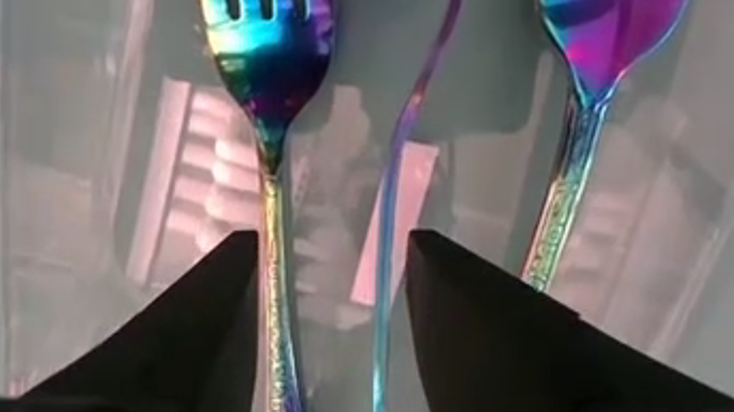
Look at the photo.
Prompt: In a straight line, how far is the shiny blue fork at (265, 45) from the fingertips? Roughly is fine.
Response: about 4 cm

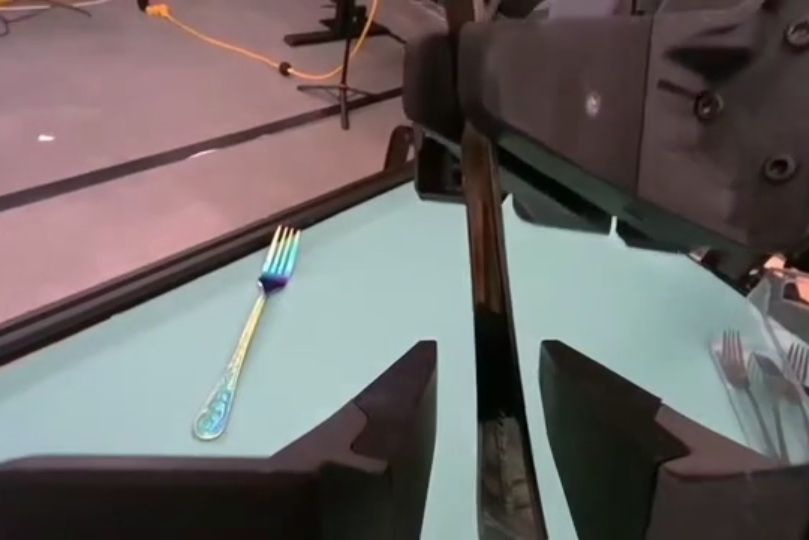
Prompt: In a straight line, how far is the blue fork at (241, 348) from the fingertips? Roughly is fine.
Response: about 32 cm

